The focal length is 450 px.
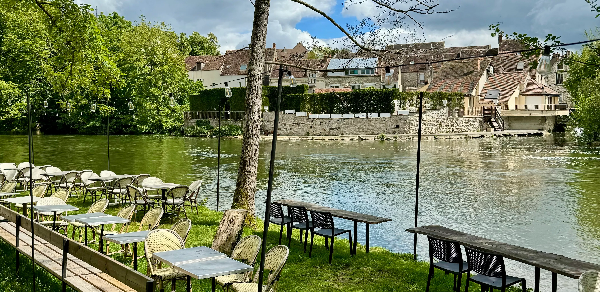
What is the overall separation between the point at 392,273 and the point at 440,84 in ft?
160

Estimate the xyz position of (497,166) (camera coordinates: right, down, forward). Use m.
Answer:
(9.48, 0.96, 21.67)

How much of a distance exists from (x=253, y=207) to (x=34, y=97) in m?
22.2

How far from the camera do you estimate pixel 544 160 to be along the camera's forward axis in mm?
23547

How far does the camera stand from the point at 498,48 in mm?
65438

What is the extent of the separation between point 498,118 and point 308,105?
67.3ft

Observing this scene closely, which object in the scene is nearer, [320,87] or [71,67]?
[71,67]

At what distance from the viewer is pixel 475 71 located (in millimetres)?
51250

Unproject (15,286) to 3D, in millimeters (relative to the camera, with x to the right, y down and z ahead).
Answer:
(-3278, 1614, 5199)

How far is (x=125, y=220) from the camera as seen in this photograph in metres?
6.34

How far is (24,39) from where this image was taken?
40.1 metres

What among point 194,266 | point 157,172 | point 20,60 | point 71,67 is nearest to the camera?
point 194,266

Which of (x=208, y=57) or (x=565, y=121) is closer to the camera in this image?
(x=565, y=121)

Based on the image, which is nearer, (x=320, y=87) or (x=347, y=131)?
(x=347, y=131)

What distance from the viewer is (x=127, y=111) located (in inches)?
2055

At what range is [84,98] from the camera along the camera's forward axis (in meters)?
43.7

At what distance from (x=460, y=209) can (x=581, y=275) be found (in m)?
8.49

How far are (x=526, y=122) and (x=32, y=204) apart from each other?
5306cm

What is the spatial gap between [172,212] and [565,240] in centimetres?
811

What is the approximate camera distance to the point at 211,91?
49.7 m

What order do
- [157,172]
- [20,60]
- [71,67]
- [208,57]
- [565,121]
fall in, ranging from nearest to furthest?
[71,67], [157,172], [20,60], [565,121], [208,57]

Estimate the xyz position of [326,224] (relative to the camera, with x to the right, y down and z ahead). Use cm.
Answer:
(42, 124, 711)

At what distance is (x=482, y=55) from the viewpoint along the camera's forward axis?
64.6m
